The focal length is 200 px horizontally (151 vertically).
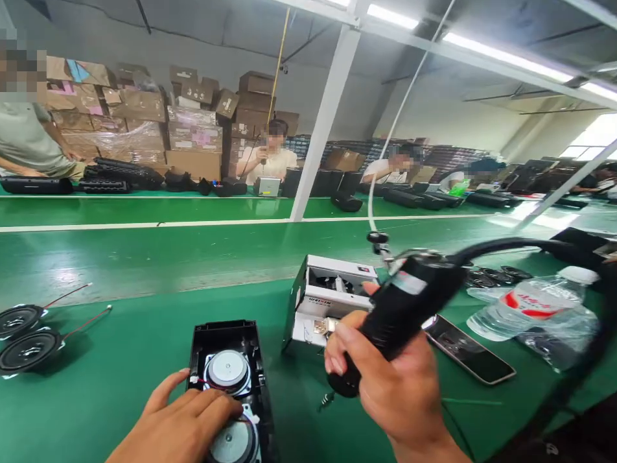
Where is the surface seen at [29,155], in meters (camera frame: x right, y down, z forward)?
(-1.475, -0.549, 0.752)

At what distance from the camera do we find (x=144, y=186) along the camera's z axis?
38.72 inches

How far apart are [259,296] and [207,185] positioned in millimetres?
1022

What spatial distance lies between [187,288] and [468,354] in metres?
0.678

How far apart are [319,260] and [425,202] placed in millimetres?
1420

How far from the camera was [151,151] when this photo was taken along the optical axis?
237.3cm

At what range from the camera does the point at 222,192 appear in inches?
44.50

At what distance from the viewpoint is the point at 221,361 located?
0.254 m

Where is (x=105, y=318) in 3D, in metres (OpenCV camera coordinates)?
(-0.355, 0.207, 0.281)

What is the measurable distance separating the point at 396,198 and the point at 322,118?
1071 mm

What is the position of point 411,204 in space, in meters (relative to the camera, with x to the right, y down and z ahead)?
(0.665, -0.247, 1.614)

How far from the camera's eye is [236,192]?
115.3cm

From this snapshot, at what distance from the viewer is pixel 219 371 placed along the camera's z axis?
244mm

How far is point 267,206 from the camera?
4.133ft

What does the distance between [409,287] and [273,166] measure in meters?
1.556

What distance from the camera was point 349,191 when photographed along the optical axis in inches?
57.43

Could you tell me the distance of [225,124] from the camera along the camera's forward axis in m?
2.957

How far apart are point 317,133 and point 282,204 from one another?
0.683m
